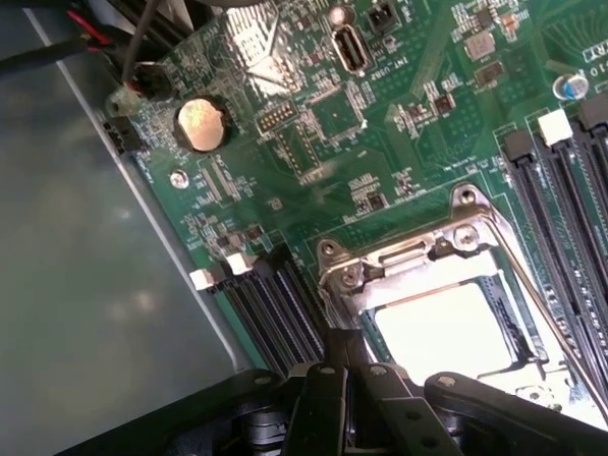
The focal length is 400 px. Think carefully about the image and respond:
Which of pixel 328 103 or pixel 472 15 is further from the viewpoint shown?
pixel 328 103

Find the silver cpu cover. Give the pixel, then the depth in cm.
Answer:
(392,269), 15.0 cm

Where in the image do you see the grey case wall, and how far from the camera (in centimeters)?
(65, 265), 13.5 centimeters

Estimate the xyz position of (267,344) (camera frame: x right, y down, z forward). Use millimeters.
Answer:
(-17, 53, 183)

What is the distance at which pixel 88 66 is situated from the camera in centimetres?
16.9

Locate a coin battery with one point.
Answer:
[199,124]

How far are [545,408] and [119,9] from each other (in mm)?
193

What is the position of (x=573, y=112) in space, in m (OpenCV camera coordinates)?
(0.083, -0.036, 0.121)

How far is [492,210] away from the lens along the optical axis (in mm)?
137

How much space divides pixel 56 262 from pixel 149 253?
4.0 cm

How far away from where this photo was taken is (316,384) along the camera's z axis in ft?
0.332

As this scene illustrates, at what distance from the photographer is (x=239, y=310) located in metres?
0.180

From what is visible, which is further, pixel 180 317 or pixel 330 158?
pixel 180 317

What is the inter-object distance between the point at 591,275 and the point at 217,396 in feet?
0.413

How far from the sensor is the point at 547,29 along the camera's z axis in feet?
0.381

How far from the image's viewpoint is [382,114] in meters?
0.138

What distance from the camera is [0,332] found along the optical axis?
0.365ft

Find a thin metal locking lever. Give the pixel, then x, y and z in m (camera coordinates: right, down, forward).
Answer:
(546, 310), at (0.087, 0.030, 0.142)

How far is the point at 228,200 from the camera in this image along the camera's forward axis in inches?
6.62

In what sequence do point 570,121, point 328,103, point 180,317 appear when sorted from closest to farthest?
1. point 570,121
2. point 328,103
3. point 180,317

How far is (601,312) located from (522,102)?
0.255 feet
